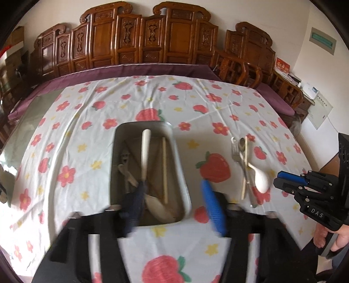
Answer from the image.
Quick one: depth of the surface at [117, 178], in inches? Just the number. 9.5
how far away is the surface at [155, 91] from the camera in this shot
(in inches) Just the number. 18.3
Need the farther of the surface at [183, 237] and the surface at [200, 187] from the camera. surface at [200, 187]
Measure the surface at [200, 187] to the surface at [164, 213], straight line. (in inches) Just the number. 3.6
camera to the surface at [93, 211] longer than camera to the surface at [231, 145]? no
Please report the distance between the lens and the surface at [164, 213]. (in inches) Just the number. 8.4
